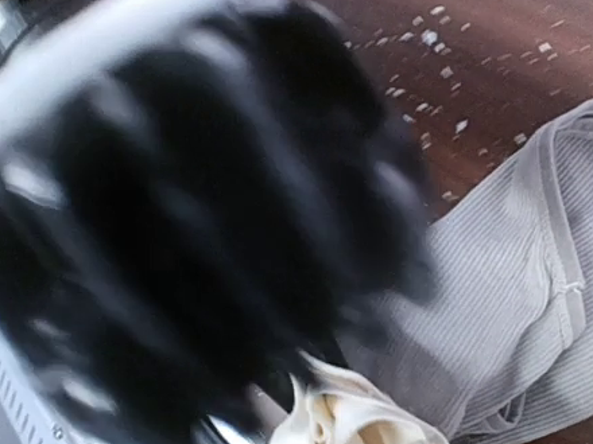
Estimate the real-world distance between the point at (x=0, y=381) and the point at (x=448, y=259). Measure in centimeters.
Around 32.6 cm.
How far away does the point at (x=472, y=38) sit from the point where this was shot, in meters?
Around 0.174 m.
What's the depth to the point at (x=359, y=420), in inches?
Around 4.0 in.
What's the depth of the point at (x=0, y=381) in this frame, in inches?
Around 11.2 in.
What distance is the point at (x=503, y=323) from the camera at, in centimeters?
Around 13.9 cm.
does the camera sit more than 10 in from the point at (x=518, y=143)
No.
